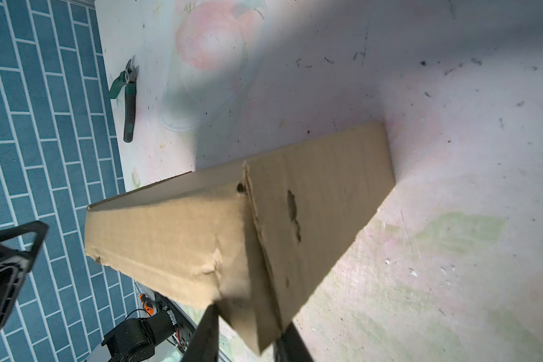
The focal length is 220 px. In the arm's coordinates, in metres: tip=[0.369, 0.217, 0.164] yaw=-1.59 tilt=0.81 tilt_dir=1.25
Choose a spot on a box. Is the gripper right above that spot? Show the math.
Box: pixel (195, 235)
Where the gripper would land: (363, 215)
Error right in the image ≈ -0.016 m
Error up in the image ≈ 0.032 m, after correcting for the viewing angle (in raw pixels, the point is below the landing spot)
Image right, in the arm's axes = (cos(yaw), sin(yaw)) = (cos(-1.59), sin(-1.59)) = (-0.019, -1.000)
Image up, in the arm's axes = (-sin(yaw), cos(yaw)) = (1.000, -0.019)
Move = error right × image right + error up × image up = -0.016 × (-0.019, -1.000) + 0.032 × (1.000, -0.019) = (0.032, 0.015) m
New position = tip + move = (0.369, 0.217) + (0.032, 0.015) = (0.401, 0.232) m
Length of the move = √(0.032² + 0.015²) = 0.035 m
Lined up (within 0.02 m)? 0.035 ≥ 0.02, so no
